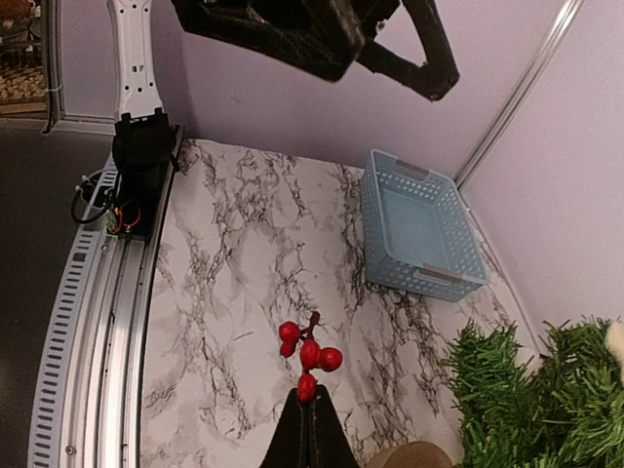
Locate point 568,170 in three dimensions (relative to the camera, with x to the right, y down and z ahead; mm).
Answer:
(569, -133, 557)

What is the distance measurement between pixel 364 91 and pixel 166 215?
1.549ft

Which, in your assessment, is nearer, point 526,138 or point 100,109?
point 100,109

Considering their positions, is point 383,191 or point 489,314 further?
point 383,191

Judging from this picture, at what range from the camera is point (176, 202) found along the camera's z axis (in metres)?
0.521

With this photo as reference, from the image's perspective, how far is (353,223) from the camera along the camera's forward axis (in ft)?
2.040

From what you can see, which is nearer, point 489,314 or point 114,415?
point 114,415

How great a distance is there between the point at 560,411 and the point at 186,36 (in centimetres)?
70.4

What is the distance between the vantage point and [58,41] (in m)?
0.452

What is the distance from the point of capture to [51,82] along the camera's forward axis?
49.7 cm

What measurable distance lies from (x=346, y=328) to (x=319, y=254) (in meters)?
0.131

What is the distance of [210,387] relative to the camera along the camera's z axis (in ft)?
1.146

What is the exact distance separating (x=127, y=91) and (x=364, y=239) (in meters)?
0.449

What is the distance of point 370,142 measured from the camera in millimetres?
773

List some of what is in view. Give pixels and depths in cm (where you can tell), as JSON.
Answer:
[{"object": "red berry sprig", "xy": [309, 354]}, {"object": "pale blue slatted basket", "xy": [419, 229], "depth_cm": 67.2}]

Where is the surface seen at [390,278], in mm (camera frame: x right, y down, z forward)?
(137, 73, 514)

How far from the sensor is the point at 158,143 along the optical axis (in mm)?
418

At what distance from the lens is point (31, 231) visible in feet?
1.279
